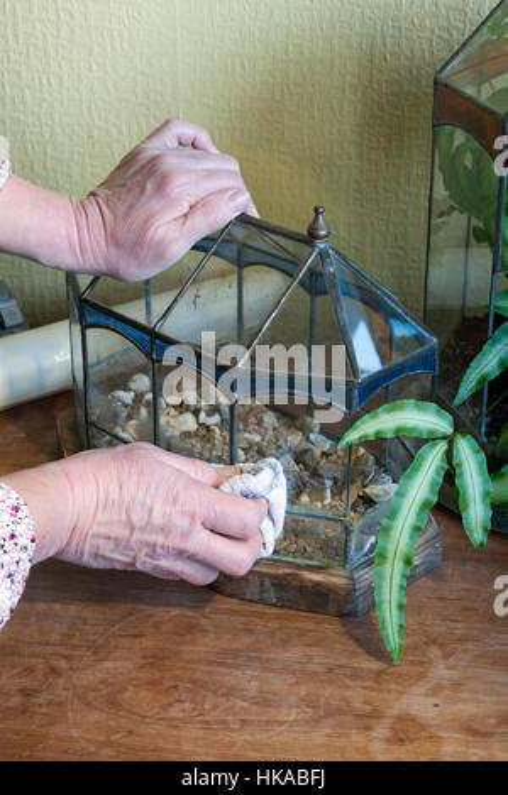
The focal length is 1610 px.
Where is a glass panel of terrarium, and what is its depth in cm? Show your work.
Pixel: (459, 252)
Opposite edges: (463, 134), (469, 418)
Apparent size = sqrt((469 - 463)**2 + (418 - 134)**2) = 284 px
Physical size ~ 21.2 cm
Distance from the camera = focal length * physical size / apparent size = 1610 * 21.2 / 284 = 120.2 cm
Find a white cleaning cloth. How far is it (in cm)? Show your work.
Pixel: (268, 489)
Opposite edges: (254, 464), (271, 553)
Apparent size = sqrt((271 - 254)**2 + (553 - 464)**2) = 91 px
Physical size ~ 5.8 cm
Distance from the camera = focal length * physical size / apparent size = 1610 * 5.8 / 91 = 102.6 cm
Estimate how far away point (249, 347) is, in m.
1.032
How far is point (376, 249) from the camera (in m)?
1.394
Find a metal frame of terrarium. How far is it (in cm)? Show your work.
Pixel: (302, 274)
Opposite edges: (71, 318), (434, 339)
Apparent size = sqrt((434 - 71)**2 + (339 - 318)**2) = 364 px
Physical size ~ 23.8 cm
Distance from the camera = focal length * physical size / apparent size = 1610 * 23.8 / 364 = 105.3 cm
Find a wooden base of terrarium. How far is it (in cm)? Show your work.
Pixel: (298, 572)
Opposite edges: (61, 447), (414, 579)
Apparent size = sqrt((414 - 61)**2 + (579 - 447)**2) = 377 px
Physical size ~ 24.6 cm
Distance from the camera = focal length * physical size / apparent size = 1610 * 24.6 / 377 = 105.1 cm
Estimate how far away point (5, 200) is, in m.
1.079
